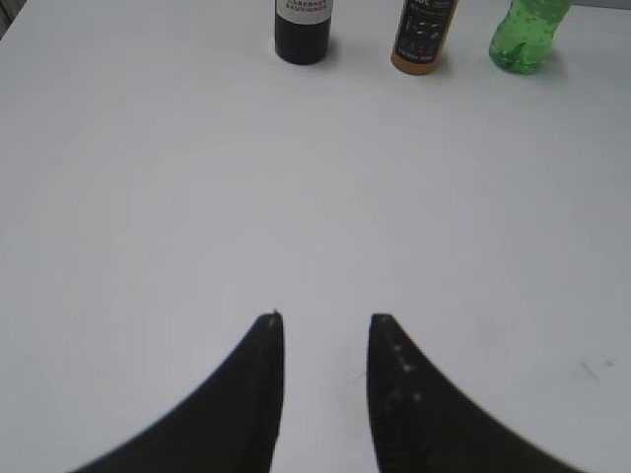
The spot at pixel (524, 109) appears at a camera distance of 51cm.
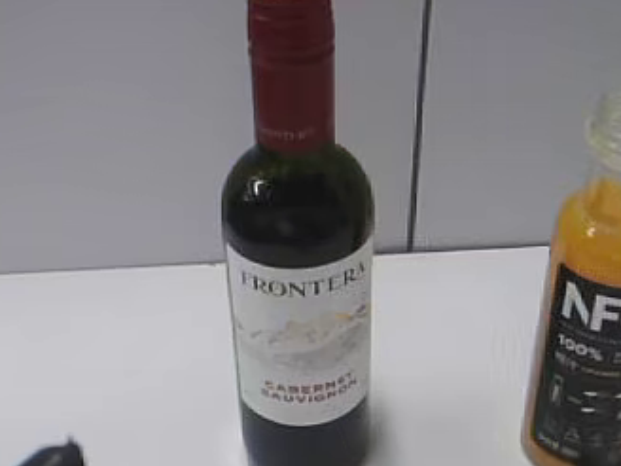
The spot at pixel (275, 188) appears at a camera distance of 35cm.
